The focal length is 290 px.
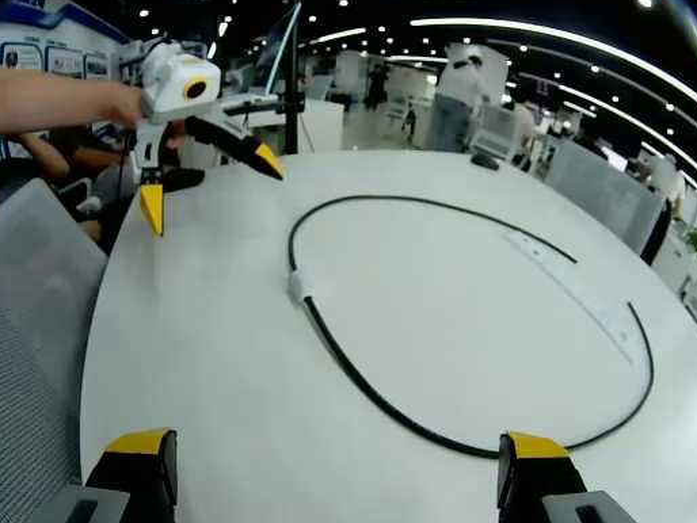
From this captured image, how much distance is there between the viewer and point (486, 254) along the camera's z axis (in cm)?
36.4

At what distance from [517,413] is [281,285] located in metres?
0.244

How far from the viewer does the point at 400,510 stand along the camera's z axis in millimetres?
120

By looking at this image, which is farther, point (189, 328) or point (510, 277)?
point (510, 277)

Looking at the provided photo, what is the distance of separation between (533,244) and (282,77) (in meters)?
0.722

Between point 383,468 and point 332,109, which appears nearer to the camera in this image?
point 383,468

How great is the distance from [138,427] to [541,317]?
398 millimetres

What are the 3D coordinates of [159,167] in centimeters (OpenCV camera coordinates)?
(-17.1, -9.4, 21.5)

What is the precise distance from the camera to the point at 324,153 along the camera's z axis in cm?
68.0

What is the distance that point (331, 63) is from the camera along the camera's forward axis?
4.708 metres

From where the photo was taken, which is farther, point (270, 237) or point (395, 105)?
point (395, 105)

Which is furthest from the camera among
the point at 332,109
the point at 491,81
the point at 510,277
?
the point at 491,81

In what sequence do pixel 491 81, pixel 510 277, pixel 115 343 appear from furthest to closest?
pixel 491 81 > pixel 510 277 > pixel 115 343

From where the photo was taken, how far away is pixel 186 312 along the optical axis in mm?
232

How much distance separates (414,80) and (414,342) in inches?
232.99

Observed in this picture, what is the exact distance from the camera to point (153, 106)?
191 mm

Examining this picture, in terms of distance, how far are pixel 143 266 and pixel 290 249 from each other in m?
0.185

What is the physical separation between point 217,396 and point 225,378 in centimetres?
1.6

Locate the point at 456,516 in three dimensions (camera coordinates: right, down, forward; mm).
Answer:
(72, 152, 114)

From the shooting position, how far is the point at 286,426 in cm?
16.1

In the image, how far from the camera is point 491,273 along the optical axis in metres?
0.330

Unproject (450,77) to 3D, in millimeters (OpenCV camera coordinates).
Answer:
(1344, -2398, 2987)

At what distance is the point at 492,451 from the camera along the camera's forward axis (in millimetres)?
149
